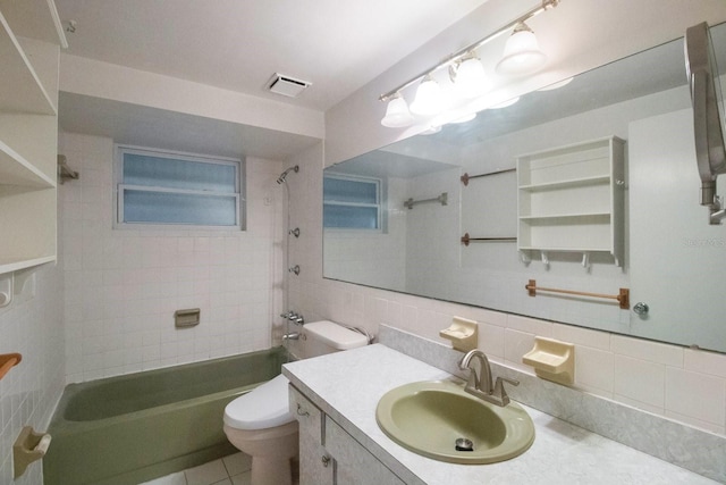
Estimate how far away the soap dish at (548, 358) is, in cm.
99.8
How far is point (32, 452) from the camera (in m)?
1.255
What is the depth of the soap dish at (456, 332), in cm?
127.8
